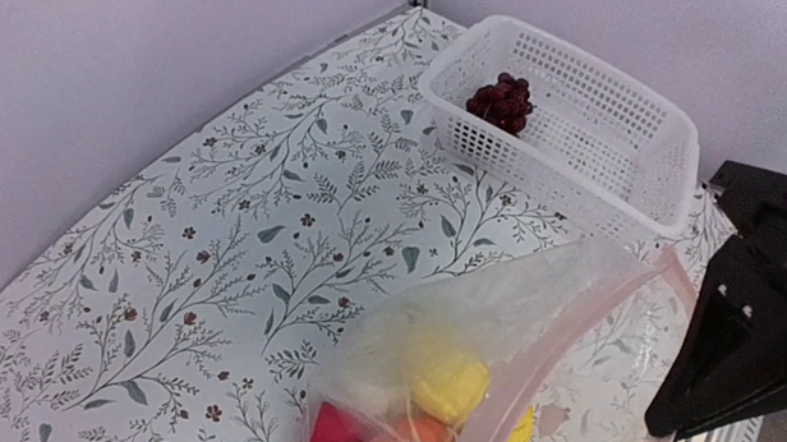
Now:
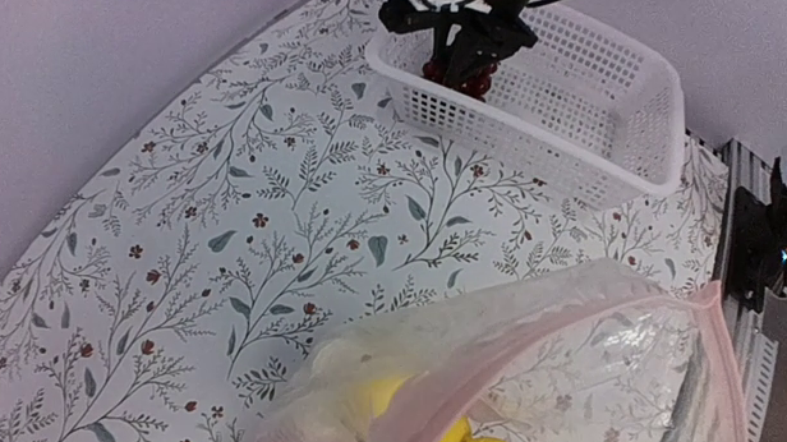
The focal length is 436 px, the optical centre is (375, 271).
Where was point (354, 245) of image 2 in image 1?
[389, 252]
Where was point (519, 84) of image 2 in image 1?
[551, 127]
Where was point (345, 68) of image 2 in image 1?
[396, 95]
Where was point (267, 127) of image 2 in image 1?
[321, 139]
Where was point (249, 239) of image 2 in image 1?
[296, 235]
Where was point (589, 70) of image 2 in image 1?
[616, 120]
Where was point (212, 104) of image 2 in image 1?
[272, 111]
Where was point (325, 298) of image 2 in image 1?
[358, 295]
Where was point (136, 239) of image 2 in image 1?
[190, 222]
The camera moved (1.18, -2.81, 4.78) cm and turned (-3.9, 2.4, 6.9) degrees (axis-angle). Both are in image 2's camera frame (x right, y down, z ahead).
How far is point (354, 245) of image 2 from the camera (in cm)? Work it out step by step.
In image 1: (389, 252)
Lens distortion: small
With the camera's turn undone = (389, 252) rotated by (3.9, -2.4, -6.9) degrees = (367, 222)
Disparity in y = 222 − 245 = -23 px
Pixels from centre = 222 − 271 = -49 px
Depth = (focal length × move down − pixels from centre × move ahead) / disparity = (436 × (-2.81) − (-49) × 4.78) / (-23) = (-1225.16 − (-234.22)) / (-23) = -990.94 / (-23) = 43.1 cm
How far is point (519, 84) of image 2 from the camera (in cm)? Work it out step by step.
In image 1: (551, 127)
Lens distortion: too large to triangulate
Estimated depth ≈ 53.0 cm
